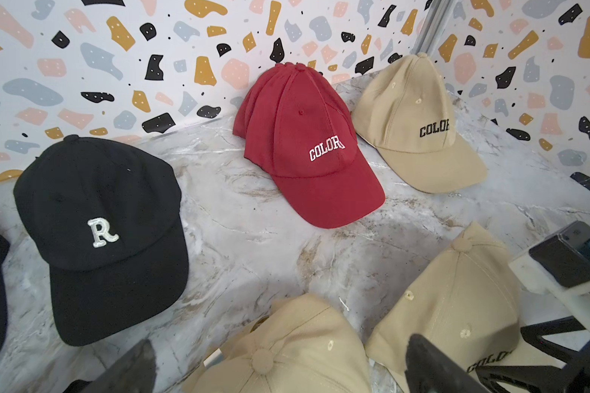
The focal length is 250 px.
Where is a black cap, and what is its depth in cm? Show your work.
Location: (97, 194)
Opposite edges: (78, 137), (139, 322)
Apparent span = sqrt((139 - 78)^2 + (322 - 137)^2) = 195 px
Actual span ≈ 21.9 cm
Distance = focal length * actual span / apparent span = 250 * 21.9 / 195 = 28.1 cm
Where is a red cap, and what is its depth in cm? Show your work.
Location: (294, 125)
Opposite edges: (256, 82), (364, 216)
Apparent span = sqrt((364 - 256)^2 + (216 - 82)^2) = 172 px
Actual span ≈ 26.2 cm
Distance = focal length * actual span / apparent span = 250 * 26.2 / 172 = 38.1 cm
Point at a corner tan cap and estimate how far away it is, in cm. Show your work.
Location: (404, 120)
Opposite edges: (381, 70), (442, 192)
Apparent span = sqrt((442 - 381)^2 + (192 - 70)^2) = 136 px
Actual span ≈ 23.6 cm
Distance = focal length * actual span / apparent span = 250 * 23.6 / 136 = 43.4 cm
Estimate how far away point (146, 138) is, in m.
0.486
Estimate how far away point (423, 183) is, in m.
0.424
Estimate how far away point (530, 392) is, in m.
0.185
